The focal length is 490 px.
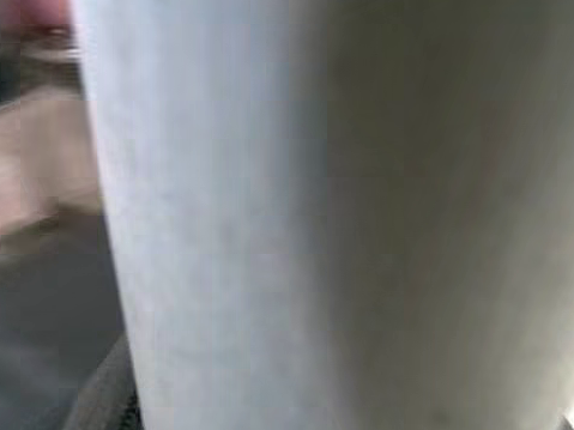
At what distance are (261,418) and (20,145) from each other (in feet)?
3.111

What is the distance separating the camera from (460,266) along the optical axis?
4.7 cm

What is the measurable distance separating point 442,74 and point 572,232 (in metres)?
0.022

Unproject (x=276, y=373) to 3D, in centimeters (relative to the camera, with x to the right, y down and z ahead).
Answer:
(-0.1, 1.7, 5.1)

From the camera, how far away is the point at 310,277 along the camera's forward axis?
0.046 meters

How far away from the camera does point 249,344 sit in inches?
1.97

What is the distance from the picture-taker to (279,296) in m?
0.047

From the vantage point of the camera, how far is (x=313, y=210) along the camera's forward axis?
44 millimetres

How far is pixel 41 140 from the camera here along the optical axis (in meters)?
0.877

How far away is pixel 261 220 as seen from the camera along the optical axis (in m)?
0.045

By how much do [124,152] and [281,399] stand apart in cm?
3.2

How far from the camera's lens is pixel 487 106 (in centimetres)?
4.2

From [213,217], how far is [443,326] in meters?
0.025

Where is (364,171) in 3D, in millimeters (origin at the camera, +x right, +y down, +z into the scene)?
(7, -4, 43)

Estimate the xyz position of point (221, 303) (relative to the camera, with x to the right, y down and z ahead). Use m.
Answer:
(-0.007, 0.009, 0.049)

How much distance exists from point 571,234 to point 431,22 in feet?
0.085

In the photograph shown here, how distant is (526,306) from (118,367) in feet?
0.176

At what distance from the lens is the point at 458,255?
4.6 centimetres
